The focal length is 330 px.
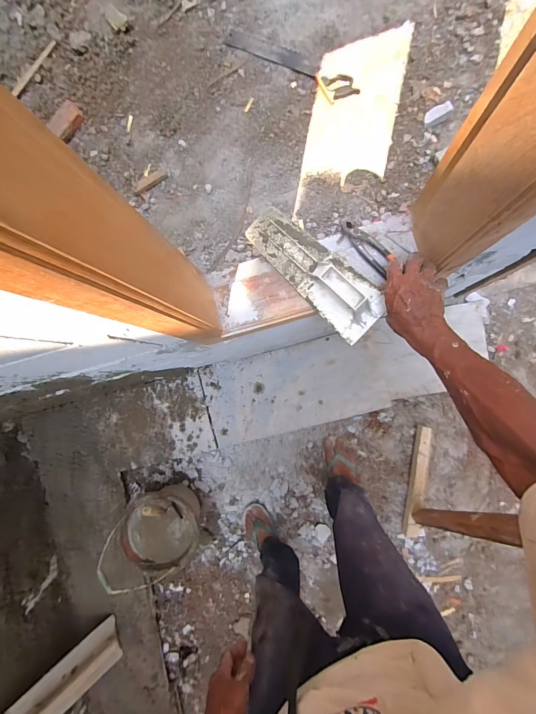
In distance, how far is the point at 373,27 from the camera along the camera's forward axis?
49.47 inches

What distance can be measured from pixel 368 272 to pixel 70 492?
138.8 cm

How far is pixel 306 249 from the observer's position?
62.8cm

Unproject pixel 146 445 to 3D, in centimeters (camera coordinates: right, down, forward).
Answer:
(-47.6, 34.8, 129.5)

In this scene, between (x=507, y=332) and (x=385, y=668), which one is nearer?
(x=385, y=668)

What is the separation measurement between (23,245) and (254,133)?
1398mm

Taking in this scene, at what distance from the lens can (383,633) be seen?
1.529 ft

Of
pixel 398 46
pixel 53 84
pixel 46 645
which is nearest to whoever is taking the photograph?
pixel 46 645

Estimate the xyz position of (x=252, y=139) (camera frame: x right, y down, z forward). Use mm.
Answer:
(-60, -869, 1324)

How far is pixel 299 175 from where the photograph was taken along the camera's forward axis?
1280mm

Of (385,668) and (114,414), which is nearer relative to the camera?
(385,668)

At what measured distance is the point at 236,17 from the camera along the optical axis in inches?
52.48

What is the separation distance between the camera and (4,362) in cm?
46.1

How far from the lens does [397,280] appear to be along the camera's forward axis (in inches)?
21.41

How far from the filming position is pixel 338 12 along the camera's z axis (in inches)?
50.70

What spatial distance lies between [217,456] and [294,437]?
1.020 feet

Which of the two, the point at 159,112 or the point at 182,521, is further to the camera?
the point at 159,112

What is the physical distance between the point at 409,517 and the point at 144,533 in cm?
96.4

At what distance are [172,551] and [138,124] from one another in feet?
5.540

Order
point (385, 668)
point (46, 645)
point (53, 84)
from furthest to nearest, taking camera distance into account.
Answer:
point (53, 84), point (46, 645), point (385, 668)

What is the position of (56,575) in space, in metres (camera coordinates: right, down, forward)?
(-0.821, 0.848, 1.286)

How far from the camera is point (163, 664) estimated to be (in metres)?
1.289

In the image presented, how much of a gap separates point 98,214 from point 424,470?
1.264 meters
